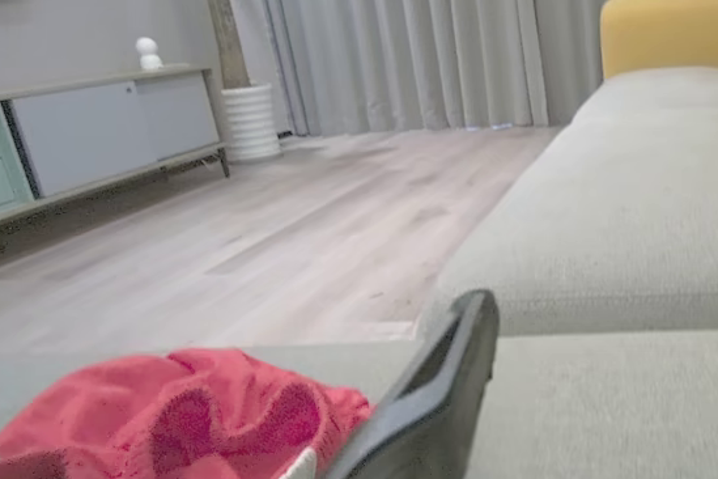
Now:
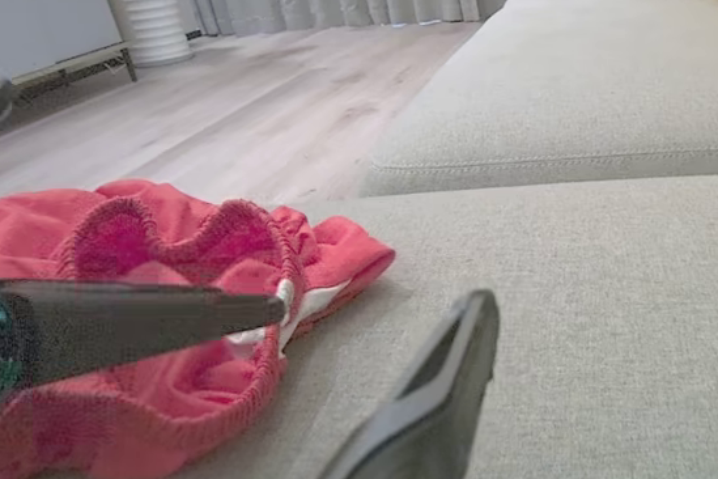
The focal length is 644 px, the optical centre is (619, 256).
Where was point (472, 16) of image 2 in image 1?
[542, 121]
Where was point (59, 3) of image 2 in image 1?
[166, 106]
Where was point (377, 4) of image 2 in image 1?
[454, 109]
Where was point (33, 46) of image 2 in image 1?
[139, 148]
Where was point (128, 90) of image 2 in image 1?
[220, 186]
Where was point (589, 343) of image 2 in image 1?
out of view
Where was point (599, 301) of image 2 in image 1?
out of view
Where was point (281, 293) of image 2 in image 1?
out of view
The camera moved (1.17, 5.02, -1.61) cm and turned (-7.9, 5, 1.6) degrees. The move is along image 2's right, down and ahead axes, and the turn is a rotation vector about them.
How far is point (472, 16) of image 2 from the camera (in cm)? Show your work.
Same point in image 1: (542, 121)
Lens distortion: small
With the camera's turn undone = (542, 121) rotated by (7.9, -5, -1.6) degrees = (475, 25)
Shift in y = 25 − 16 = 9 px, too small to triangulate
Depth by eye ≈ 349.3 cm
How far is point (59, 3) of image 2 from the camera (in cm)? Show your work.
Same point in image 1: (166, 106)
Lens distortion: too large to triangulate
Depth by eye ≈ 226.9 cm
